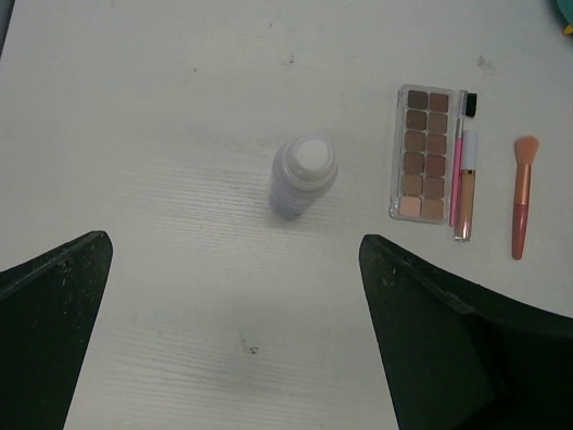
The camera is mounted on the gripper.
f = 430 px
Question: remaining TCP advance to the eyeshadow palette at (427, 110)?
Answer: 24.0 centimetres

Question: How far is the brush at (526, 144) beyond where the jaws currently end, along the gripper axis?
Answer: 20.9 centimetres

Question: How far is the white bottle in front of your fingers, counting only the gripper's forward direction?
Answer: 8.4 centimetres

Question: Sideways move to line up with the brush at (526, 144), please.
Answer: right by 26.8 centimetres

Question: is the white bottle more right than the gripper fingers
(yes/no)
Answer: yes

